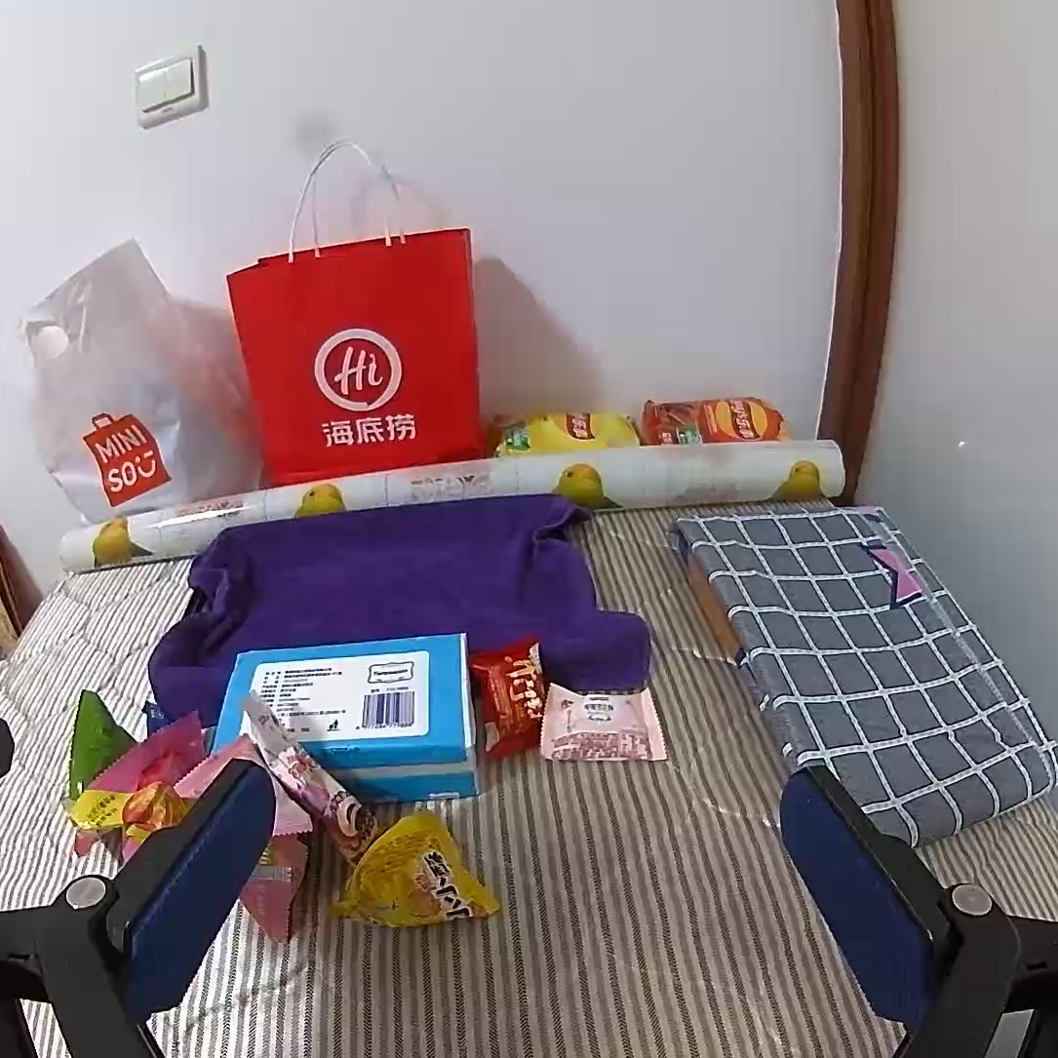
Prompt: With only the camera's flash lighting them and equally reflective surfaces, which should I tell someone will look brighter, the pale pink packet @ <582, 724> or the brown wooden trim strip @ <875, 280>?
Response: the pale pink packet

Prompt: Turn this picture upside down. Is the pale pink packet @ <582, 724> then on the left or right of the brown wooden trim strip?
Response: right

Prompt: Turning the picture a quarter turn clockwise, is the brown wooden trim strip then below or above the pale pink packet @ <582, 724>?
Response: below

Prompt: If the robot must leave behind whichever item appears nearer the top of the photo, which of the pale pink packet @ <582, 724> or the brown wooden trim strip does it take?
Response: the pale pink packet

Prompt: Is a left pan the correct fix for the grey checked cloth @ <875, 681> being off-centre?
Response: no

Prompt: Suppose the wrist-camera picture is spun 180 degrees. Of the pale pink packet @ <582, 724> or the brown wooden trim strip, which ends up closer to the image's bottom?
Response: the brown wooden trim strip

